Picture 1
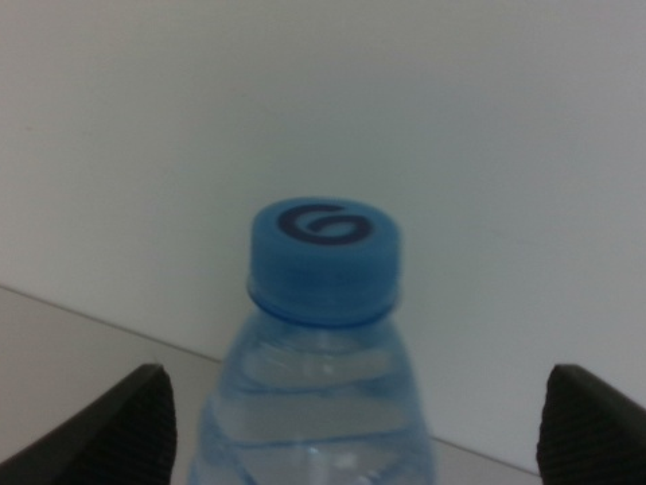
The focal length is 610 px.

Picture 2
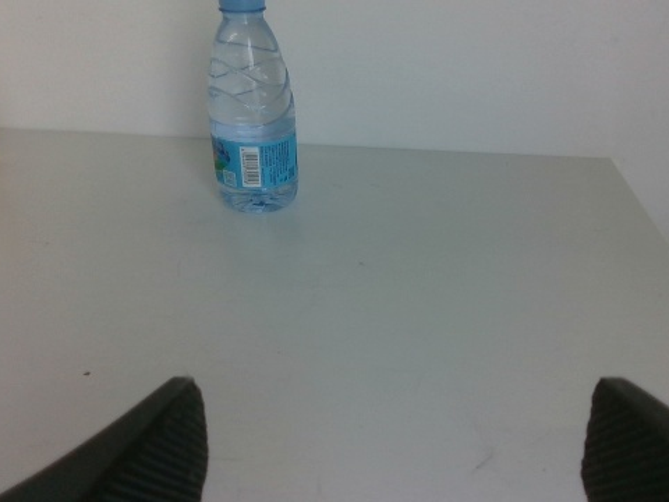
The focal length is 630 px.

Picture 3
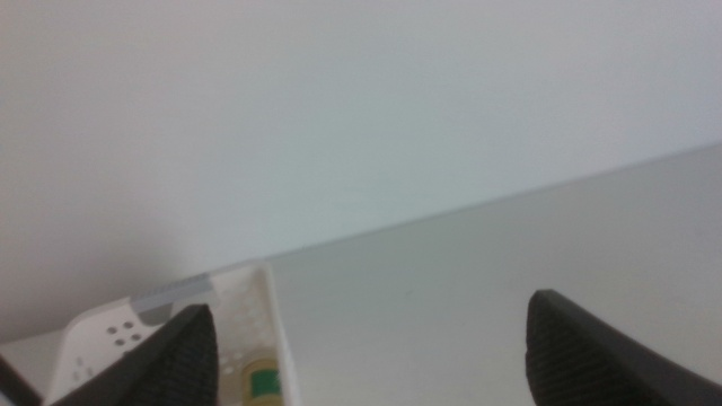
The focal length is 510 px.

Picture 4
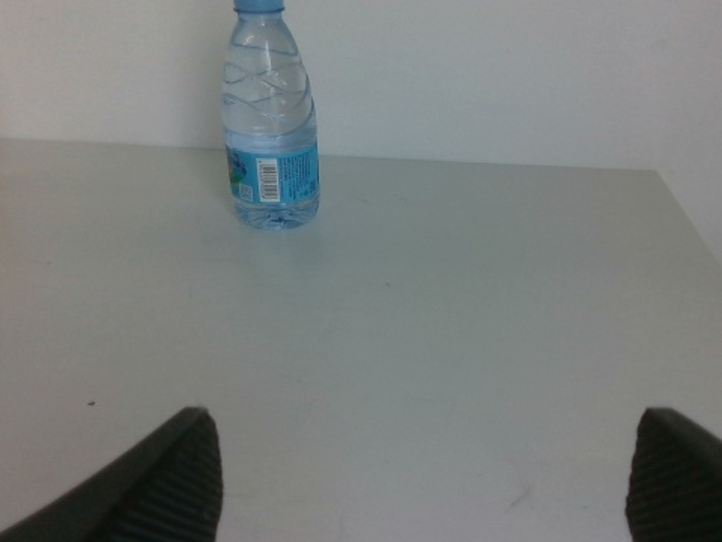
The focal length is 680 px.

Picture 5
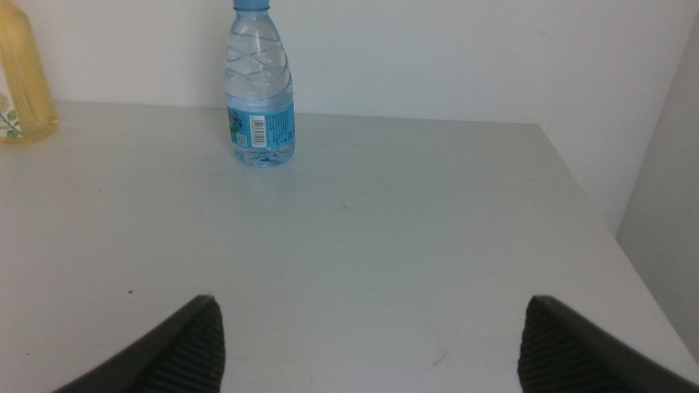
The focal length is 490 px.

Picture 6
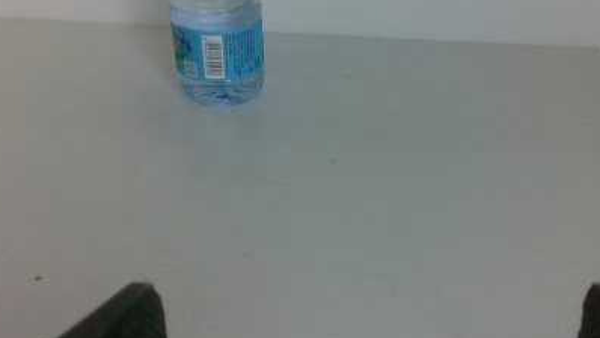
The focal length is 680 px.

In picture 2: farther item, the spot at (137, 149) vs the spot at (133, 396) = spot at (137, 149)
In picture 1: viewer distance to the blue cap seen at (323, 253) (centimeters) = 27.3
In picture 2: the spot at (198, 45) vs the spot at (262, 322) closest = spot at (262, 322)
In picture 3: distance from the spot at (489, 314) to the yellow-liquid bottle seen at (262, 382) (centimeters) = 24.3
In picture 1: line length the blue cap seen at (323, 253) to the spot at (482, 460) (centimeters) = 12.6
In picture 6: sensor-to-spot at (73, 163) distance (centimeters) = 45.5
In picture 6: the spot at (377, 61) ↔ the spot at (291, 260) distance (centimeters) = 28.7
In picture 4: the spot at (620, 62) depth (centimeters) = 58.0
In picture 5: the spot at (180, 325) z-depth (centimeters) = 9.7
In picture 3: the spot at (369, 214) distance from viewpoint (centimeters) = 66.0
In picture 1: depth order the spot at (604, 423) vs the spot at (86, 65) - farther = spot at (86, 65)
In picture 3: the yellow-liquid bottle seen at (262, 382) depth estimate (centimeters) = 46.6
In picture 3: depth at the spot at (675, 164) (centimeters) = 66.3
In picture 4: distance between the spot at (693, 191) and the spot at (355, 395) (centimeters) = 45.0
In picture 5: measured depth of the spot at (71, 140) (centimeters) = 56.5
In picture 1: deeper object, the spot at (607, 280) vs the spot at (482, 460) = spot at (482, 460)
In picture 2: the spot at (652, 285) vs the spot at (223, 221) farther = spot at (223, 221)
